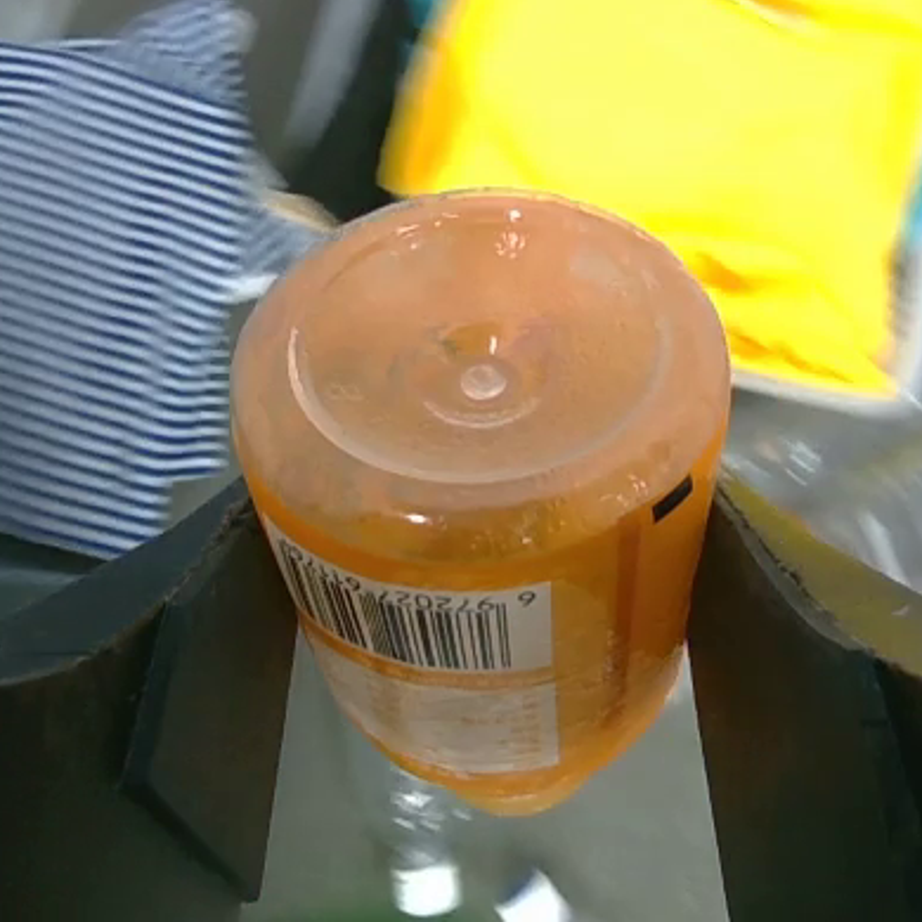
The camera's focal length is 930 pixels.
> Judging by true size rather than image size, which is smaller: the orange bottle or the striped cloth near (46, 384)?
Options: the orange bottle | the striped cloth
the orange bottle
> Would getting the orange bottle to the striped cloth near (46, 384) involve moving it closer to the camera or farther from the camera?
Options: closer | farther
farther
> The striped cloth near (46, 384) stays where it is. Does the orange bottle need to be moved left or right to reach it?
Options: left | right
left
